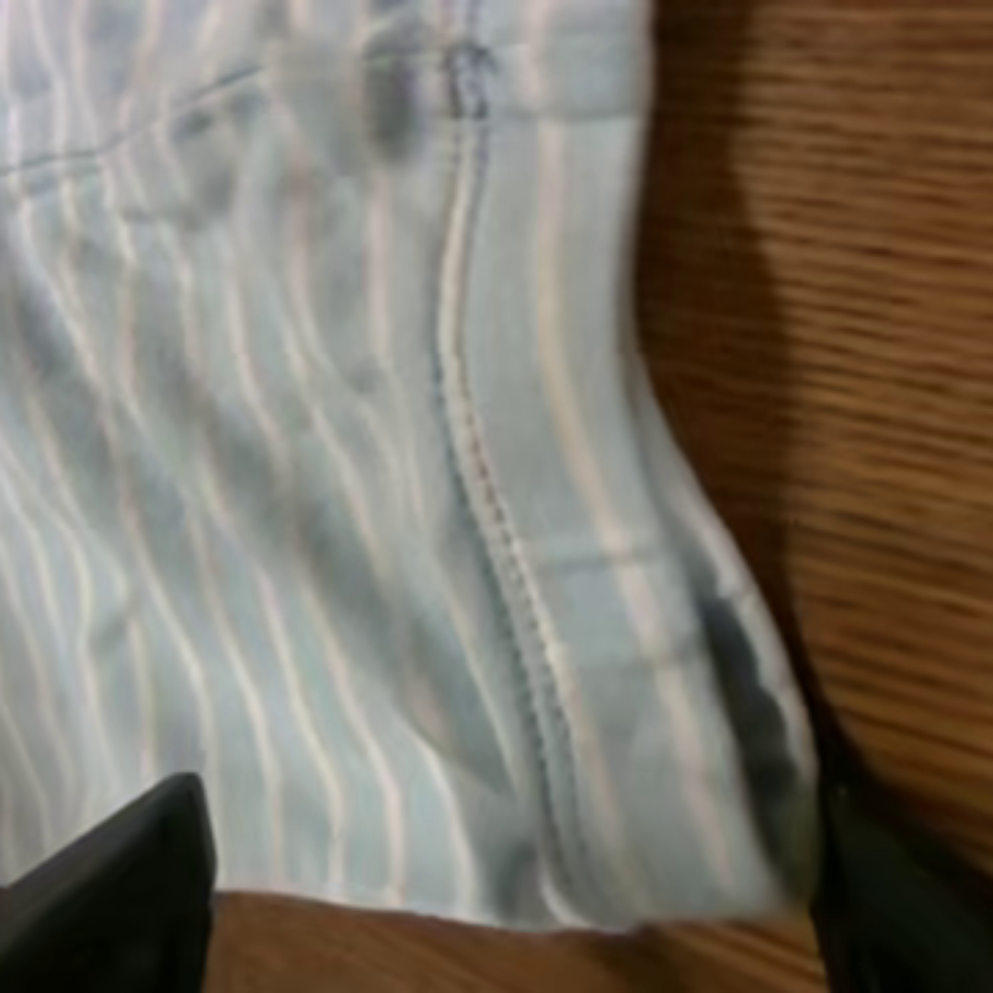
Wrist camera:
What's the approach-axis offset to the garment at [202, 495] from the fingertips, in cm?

Something like 4.0 centimetres.

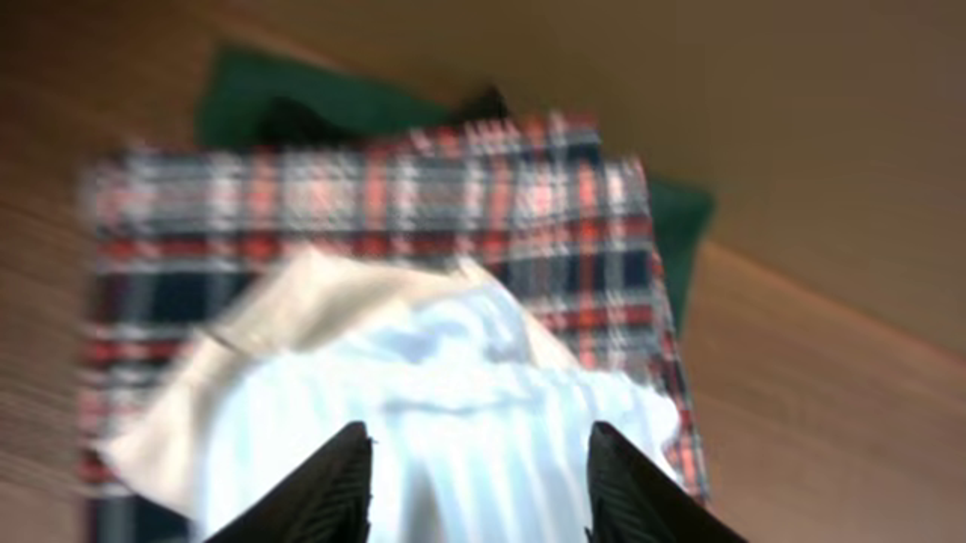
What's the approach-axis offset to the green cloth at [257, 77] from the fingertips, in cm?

Something like 22.0 centimetres.

